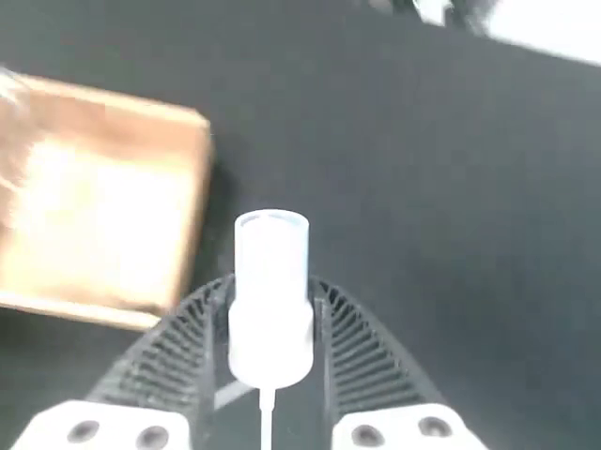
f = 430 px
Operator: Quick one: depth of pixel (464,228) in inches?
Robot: ~13.8in
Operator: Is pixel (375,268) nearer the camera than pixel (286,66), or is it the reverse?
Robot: pixel (375,268)
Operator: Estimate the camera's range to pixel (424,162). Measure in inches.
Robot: ~14.4in
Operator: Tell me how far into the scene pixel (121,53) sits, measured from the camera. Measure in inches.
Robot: ~14.9in
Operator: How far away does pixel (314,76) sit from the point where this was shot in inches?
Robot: ~15.2in
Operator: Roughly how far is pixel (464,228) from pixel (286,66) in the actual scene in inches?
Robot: ~8.3in
